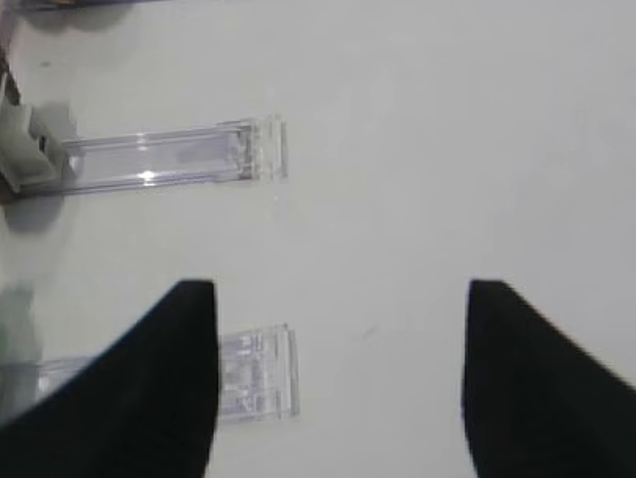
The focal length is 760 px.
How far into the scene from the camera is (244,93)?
434 mm

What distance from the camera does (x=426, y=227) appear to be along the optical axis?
1.237ft

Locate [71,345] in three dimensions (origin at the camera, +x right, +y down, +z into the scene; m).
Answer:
(-0.111, 0.047, 0.357)

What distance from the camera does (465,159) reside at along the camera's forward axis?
1.305ft

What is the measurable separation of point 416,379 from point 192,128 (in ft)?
0.611

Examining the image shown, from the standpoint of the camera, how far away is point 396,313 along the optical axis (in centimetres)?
35.4

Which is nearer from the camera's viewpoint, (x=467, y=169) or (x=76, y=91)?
(x=467, y=169)

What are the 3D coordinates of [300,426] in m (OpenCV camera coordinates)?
(-0.007, 0.078, 0.329)

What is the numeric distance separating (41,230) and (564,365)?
345 millimetres

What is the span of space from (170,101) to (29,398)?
0.176 m

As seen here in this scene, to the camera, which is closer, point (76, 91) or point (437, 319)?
point (437, 319)

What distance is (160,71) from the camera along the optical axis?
0.448 m

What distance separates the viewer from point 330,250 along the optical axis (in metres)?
0.374

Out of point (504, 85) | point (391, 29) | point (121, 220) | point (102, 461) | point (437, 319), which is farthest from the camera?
point (391, 29)

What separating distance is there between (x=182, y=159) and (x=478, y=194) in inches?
6.18

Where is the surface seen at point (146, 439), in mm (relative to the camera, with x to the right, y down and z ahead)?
(-19, 22, 87)

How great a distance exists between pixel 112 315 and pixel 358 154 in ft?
0.482

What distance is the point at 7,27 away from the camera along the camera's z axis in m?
0.477

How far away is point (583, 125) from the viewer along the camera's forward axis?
40.3 cm

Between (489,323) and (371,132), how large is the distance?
314mm

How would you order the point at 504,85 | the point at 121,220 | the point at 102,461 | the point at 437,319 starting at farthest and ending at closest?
the point at 504,85
the point at 121,220
the point at 437,319
the point at 102,461

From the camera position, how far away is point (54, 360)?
0.353 meters

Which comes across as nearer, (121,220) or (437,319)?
(437,319)
